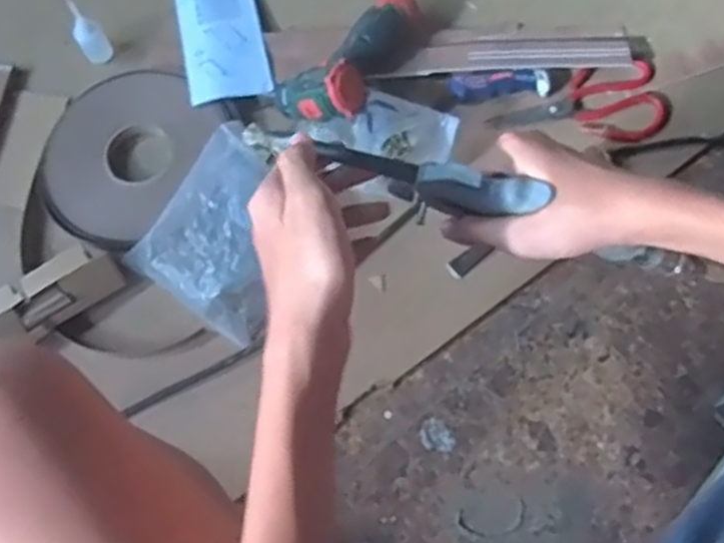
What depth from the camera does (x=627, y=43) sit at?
97.7 centimetres

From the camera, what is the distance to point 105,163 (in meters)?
0.948

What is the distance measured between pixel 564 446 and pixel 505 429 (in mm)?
65

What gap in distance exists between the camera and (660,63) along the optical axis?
3.160ft

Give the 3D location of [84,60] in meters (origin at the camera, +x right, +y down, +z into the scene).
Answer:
(-0.357, -0.273, 1.021)

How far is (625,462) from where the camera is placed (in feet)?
2.755

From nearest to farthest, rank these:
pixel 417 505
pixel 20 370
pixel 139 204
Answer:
1. pixel 20 370
2. pixel 417 505
3. pixel 139 204

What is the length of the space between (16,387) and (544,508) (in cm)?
61.4

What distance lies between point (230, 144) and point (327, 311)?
1.885 ft

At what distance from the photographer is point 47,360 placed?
0.386 metres

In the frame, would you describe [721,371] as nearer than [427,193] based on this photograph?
No

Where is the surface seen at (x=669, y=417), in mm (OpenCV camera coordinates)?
(336, 158, 855)

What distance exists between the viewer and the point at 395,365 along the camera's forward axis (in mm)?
877

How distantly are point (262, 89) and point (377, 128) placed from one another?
16.9cm

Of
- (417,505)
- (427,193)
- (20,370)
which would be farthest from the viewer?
(417,505)

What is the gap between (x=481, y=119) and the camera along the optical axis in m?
0.988

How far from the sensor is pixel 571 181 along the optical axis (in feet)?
1.444

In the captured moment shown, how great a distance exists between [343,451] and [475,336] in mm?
192

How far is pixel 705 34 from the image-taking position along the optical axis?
1022 millimetres

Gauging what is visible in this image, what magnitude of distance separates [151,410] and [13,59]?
0.501m

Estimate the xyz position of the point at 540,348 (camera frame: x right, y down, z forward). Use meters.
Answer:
(0.201, 0.086, 0.884)

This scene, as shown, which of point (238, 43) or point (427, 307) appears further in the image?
point (238, 43)

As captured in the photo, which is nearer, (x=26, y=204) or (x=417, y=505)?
(x=417, y=505)
